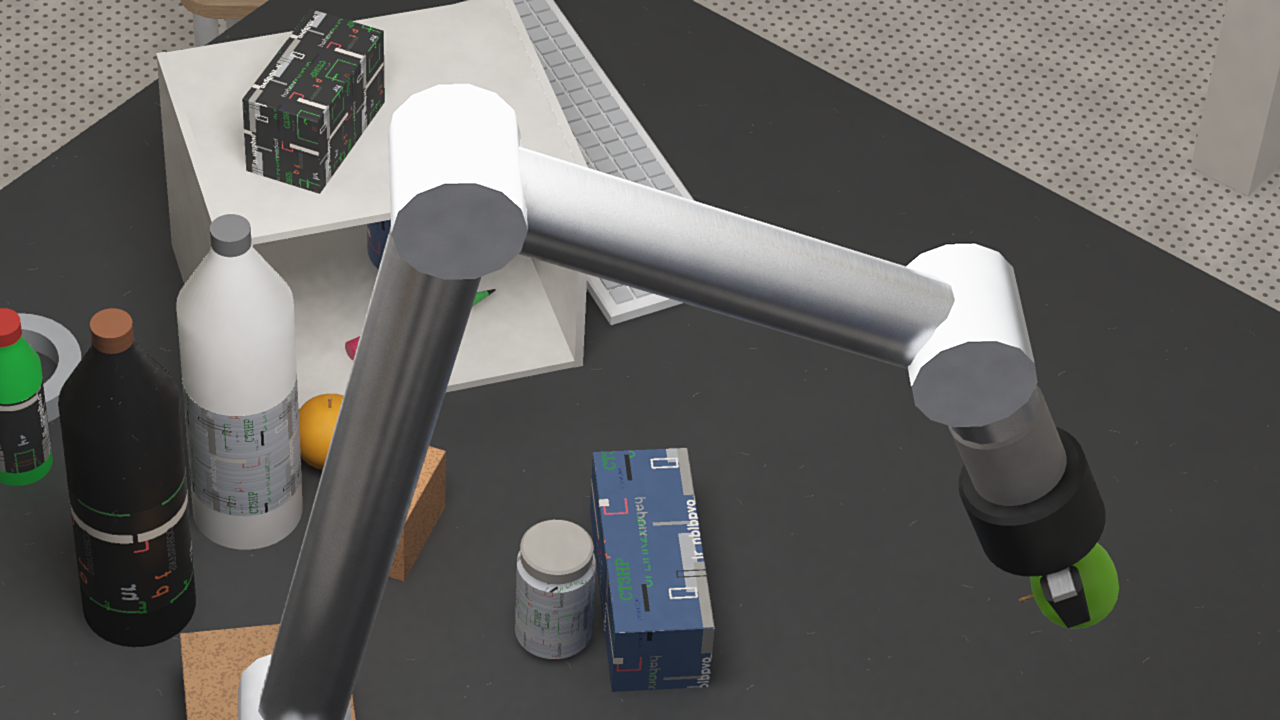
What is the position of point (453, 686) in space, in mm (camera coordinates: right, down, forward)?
(-144, 251, 2505)

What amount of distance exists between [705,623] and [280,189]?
0.483 meters

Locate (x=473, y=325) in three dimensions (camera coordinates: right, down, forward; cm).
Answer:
(-14.2, -2.9, 276.9)

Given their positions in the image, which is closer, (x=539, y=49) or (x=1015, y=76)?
(x=539, y=49)

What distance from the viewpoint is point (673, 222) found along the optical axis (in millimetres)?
1903

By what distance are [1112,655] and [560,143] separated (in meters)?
0.599

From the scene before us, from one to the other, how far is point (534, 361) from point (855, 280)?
824 mm

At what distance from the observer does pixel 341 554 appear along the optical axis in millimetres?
2064

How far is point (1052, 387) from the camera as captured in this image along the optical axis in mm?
2759

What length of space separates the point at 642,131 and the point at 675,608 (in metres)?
0.612

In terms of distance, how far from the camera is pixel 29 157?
13.473ft

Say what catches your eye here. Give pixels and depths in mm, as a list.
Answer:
- box [651, 570]: 2501 mm
- bottle [127, 488]: 2388 mm

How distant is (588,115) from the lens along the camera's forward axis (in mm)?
2950

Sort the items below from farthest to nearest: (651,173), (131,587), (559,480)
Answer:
(651,173) > (559,480) > (131,587)

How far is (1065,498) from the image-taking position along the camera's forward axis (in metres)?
2.075

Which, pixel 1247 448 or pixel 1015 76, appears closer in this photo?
pixel 1247 448

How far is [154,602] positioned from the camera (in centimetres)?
248.7

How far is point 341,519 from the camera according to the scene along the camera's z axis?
2.043 m
